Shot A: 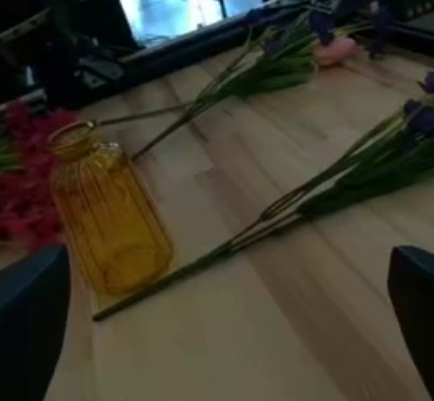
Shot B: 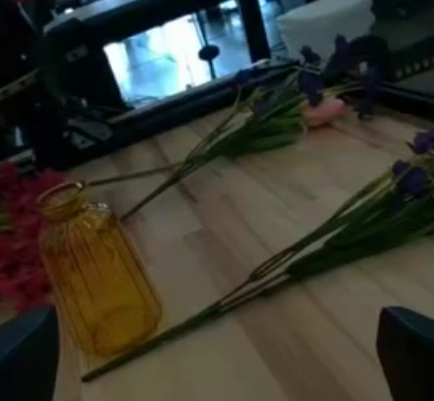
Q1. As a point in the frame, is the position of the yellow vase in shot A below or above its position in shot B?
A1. Above

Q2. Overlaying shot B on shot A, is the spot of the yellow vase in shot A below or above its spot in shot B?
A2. Above

